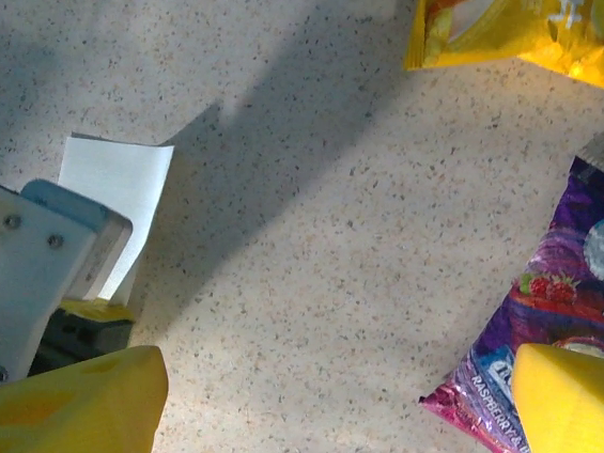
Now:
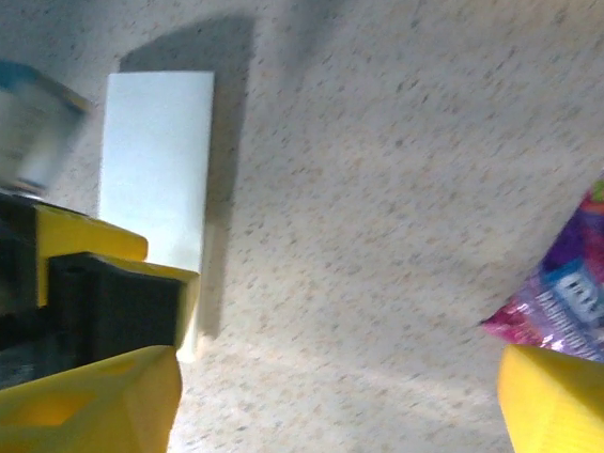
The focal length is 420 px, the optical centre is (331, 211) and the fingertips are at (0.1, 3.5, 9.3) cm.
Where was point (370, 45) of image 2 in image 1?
[327, 129]
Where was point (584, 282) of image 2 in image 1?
[510, 369]
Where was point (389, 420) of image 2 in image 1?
out of view
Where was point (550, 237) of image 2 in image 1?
[483, 319]
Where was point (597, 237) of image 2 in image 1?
[522, 327]
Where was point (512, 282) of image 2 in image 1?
[450, 360]
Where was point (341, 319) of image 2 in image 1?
[287, 391]
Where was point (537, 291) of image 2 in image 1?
[471, 373]
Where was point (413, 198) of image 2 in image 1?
[361, 276]
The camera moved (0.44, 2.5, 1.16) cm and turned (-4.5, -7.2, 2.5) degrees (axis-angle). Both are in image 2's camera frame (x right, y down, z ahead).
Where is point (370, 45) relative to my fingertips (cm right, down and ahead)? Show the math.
Match in image 1: (327, 129)
Lens distortion: small
Corrected for the turn = (327, 129) rotated by (4.5, 7.2, -2.5) degrees = (376, 93)
Parallax in y = 93 - 45 = 48 px
Pixels from centre = 93 - 211 = -118 px
Depth = (focal length · move down - pixels from centre · move ahead) / parallax = (420 · 2.5 - (-118) · 1.16) / 48 = (1050 - (-136.88)) / 48 = 1186.88 / 48 = 24.7 cm
Right of the camera = (x - centre x) · depth / focal length = (370 - 331) · 24.7 / 420 = 2.3 cm
Down from the camera = (y - centre y) · depth / focal length = (45 - 211) · 24.7 / 420 = -9.8 cm
From the fingertips = (right, down, depth) - fingertips = (2.3, -9.8, 24.7) - (0.1, 3.5, 9.3) = (2.2, -13.3, 15.4) cm
Would the fingertips close on that exact spot? no
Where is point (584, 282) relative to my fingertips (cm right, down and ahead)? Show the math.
Match in image 1: (510, 369)
Lens distortion: small
Corrected for the turn = (510, 369) rotated by (4.5, 7.2, -2.5) degrees = (577, 332)
Parallax in y = 332 - 282 = 50 px
Pixels from centre = 332 - 211 = 121 px
Depth = (focal length · move down - pixels from centre · move ahead) / parallax = (420 · 2.5 - 121 · 1.16) / 50 = (1050 - 140.36) / 50 = 909.64 / 50 = 18.2 cm
Right of the camera = (x - centre x) · depth / focal length = (584 - 331) · 18.2 / 420 = 11.0 cm
Down from the camera = (y - centre y) · depth / focal length = (282 - 211) · 18.2 / 420 = 3.1 cm
From the fingertips = (right, down, depth) - fingertips = (11.0, 3.1, 18.2) - (0.1, 3.5, 9.3) = (10.9, -0.4, 8.9) cm
Would the fingertips close on that exact spot? no
